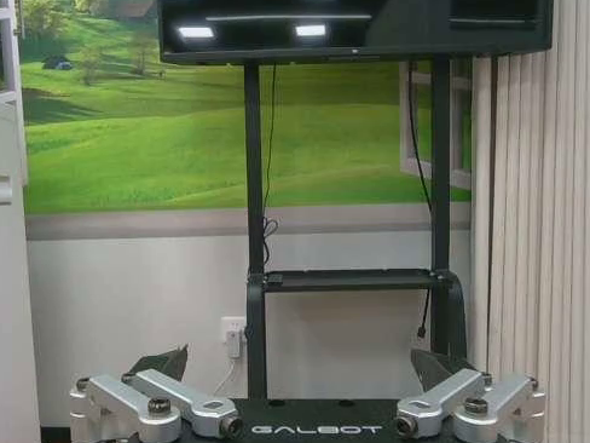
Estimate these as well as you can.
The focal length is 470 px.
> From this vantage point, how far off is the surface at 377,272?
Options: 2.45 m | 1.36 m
1.36 m
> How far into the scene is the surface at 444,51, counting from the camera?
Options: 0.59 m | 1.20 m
1.20 m
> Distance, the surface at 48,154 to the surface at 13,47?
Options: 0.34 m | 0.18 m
0.34 m
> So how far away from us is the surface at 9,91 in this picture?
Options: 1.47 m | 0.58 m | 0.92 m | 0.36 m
1.47 m
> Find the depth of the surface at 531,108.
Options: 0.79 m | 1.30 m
1.30 m
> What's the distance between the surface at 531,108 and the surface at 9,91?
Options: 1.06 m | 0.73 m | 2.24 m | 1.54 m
1.54 m
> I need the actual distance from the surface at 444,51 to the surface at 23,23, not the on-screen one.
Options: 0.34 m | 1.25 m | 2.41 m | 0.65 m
1.25 m
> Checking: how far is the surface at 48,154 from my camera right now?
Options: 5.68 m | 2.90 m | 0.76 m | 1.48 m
1.48 m
